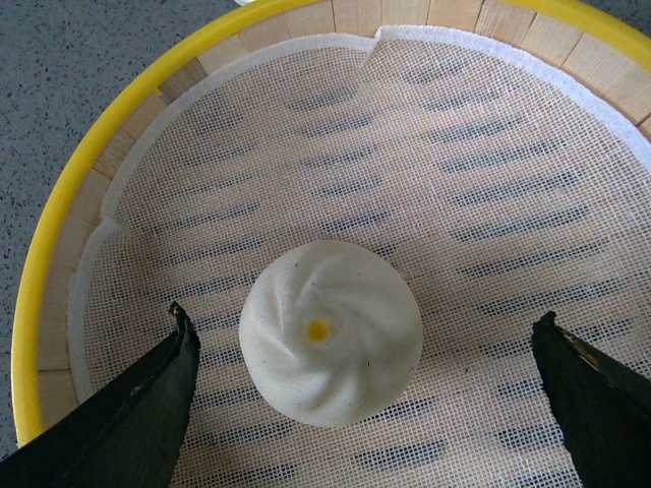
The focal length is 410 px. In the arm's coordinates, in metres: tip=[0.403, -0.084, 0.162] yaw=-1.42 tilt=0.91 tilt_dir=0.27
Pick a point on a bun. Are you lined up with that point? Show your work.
Bun: pixel (332, 347)
Going straight down, the gripper lands at: (362, 341)
Gap right in the picture ≈ -0.008 m
Gap up in the picture ≈ -0.002 m
Picture right, in the arm's axes = (cos(yaw), sin(yaw)) = (cos(-1.42), sin(-1.42)) = (0.150, -0.989)
Picture up, in the arm's axes = (-sin(yaw), cos(yaw)) = (0.989, 0.150)
Move = gap right × picture right + gap up × picture up = -0.008 × (0.150, -0.989) + (-0.002) × (0.989, 0.150) = (-0.003, 0.008) m
New position = tip + move = (0.403, -0.084) + (-0.003, 0.008) = (0.400, -0.076) m
Distance to move = √((-0.003)² + 0.008²) = 0.009 m
Lined up (within 0.02 m)? 0.009 < 0.02, so yes
